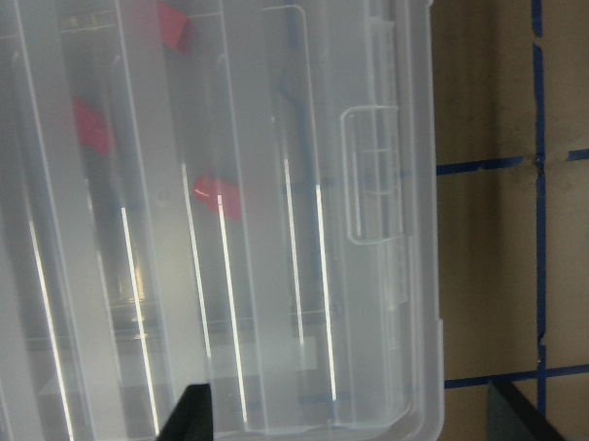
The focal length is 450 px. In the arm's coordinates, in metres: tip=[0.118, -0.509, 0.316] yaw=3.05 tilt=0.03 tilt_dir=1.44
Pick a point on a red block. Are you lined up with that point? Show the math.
Red block: at (95, 135)
Spot straight below the gripper: (325, 249)
Error right in the picture ~ -0.165 m
Error up in the picture ~ 0.109 m
Picture right, in the arm's axes = (cos(yaw), sin(yaw)) = (cos(3.05), sin(3.05)) = (-0.996, 0.091)
Picture up, in the arm's axes = (-sin(yaw), cos(yaw)) = (-0.091, -0.996)
Move = error right * picture right + error up * picture up = -0.165 * (-0.996, 0.091) + 0.109 * (-0.091, -0.996) = (0.154, -0.124) m
Goal = tip + move = (0.118, -0.509) + (0.154, -0.124) = (0.272, -0.633) m
Distance to move = sqrt(0.154**2 + (-0.124)**2) = 0.198 m
Lined up (within 0.02 m)? 0.198 >= 0.02, so no
